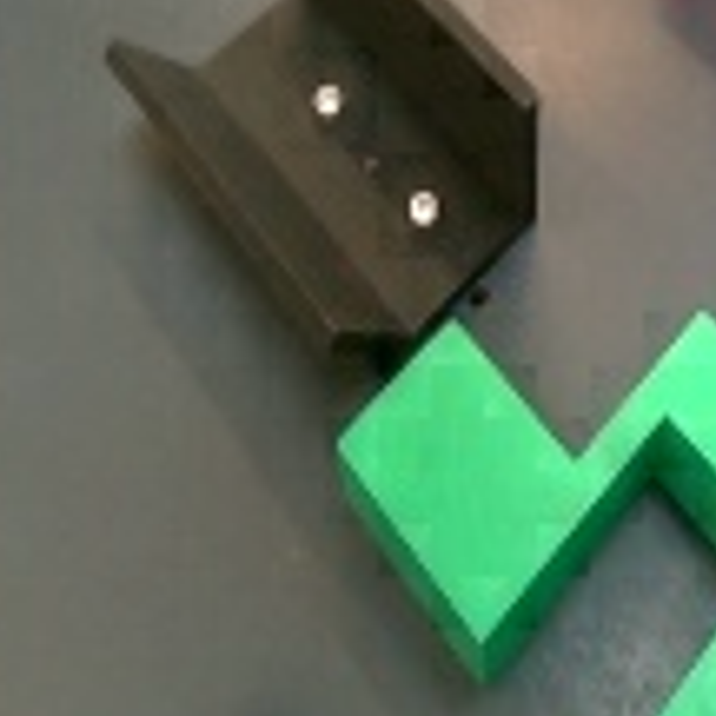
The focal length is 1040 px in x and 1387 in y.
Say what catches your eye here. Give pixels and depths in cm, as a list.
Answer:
- green notched block [493,520]: 28.2 cm
- fixture [341,149]: 37.0 cm

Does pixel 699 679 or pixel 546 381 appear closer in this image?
pixel 699 679

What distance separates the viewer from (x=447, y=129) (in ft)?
1.18

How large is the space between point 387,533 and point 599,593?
6.4cm

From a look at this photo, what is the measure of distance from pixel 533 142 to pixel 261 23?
0.13 metres

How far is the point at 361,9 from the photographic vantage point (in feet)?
1.23

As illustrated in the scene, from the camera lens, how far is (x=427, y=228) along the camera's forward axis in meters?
0.35

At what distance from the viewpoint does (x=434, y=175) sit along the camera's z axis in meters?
0.36

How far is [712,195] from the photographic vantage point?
1.148ft

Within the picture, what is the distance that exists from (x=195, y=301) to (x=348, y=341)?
71 millimetres

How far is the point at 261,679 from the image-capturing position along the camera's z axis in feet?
1.00

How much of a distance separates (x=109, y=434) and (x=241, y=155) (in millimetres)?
81

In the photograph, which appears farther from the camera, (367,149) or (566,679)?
(367,149)

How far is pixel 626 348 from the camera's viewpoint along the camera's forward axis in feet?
1.09

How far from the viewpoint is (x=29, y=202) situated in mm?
386

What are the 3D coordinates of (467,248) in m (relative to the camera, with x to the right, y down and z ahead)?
(0.037, -0.028, 0.346)

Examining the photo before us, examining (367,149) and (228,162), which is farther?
(367,149)

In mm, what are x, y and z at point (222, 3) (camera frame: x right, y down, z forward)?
(-53, -106, 415)
